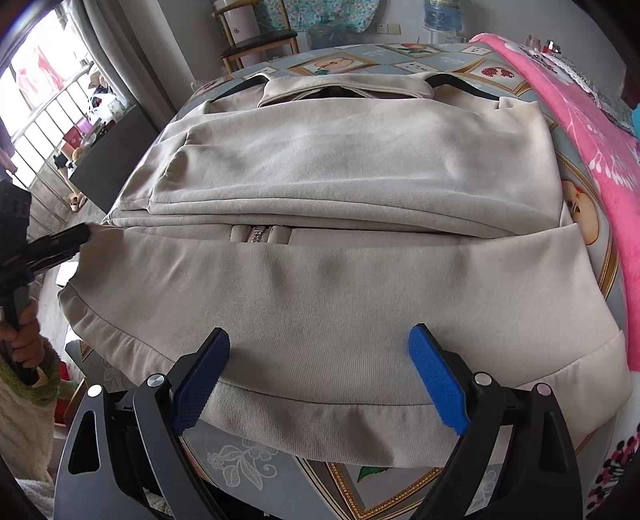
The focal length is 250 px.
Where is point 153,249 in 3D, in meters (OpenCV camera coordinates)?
(-0.137, -0.013, 0.173)

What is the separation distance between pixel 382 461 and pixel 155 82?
192.9cm

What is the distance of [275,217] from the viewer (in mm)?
156

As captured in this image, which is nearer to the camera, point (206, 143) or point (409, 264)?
point (409, 264)

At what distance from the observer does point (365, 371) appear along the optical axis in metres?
0.105

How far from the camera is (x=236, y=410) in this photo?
97 mm

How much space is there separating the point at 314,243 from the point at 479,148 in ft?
0.516

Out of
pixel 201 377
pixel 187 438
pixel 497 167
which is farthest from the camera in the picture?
pixel 497 167

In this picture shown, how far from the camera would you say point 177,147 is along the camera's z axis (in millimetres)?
227

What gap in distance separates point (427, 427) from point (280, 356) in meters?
0.078

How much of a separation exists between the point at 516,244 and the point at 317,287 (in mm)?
120

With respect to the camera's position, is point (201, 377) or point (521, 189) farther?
point (521, 189)

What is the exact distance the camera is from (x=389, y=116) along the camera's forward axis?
0.189 m

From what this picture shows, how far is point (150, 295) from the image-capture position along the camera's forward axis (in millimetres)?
153

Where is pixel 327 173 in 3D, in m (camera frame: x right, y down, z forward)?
(0.007, -0.065, 0.167)

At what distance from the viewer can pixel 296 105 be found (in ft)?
0.712

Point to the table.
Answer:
(580, 208)

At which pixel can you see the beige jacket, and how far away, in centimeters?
[340, 192], 13.7 centimeters

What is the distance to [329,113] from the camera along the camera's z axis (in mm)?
208
